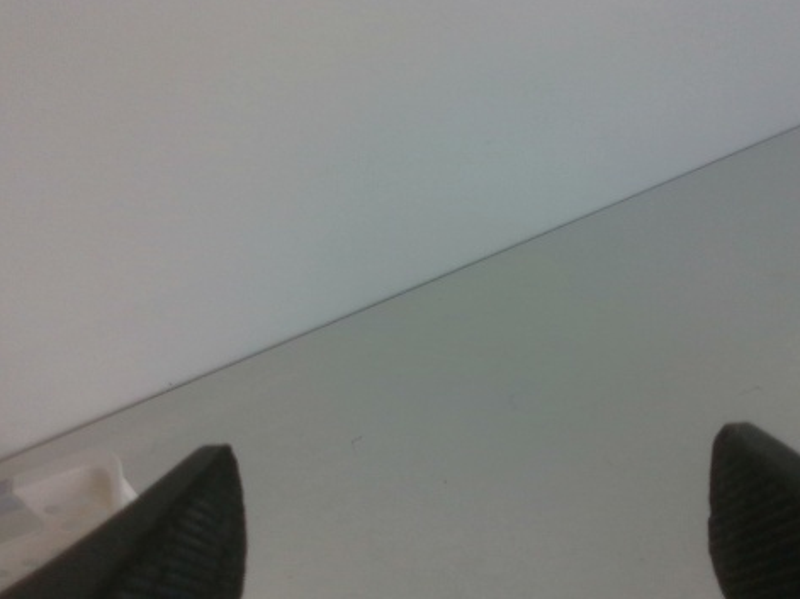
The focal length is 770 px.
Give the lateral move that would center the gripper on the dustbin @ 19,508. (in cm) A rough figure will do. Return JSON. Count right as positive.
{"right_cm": -24}
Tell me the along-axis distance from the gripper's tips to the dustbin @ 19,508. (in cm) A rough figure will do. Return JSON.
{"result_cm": 24}
